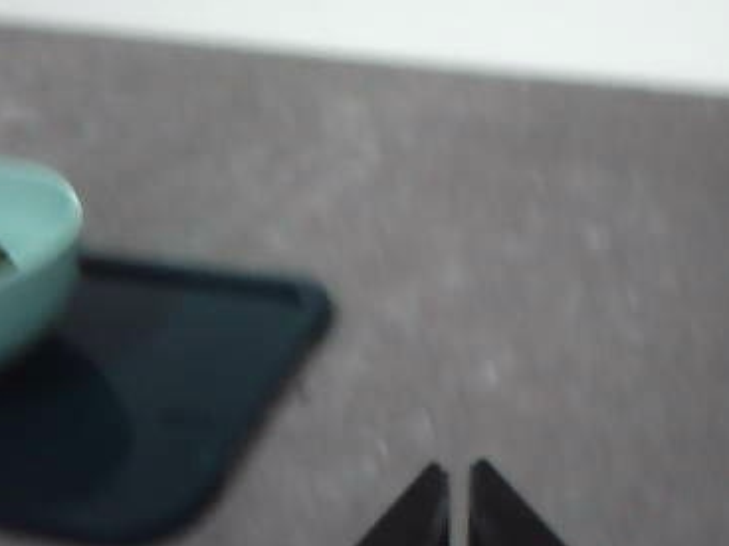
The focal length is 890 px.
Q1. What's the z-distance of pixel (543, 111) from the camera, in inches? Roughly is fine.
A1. ~25 in

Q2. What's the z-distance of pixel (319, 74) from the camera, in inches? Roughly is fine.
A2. ~27 in

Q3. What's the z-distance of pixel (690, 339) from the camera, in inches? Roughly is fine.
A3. ~15 in

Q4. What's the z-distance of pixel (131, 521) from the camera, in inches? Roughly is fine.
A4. ~11 in

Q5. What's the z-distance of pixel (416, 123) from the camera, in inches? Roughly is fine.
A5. ~24 in

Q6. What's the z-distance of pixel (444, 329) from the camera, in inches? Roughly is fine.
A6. ~15 in

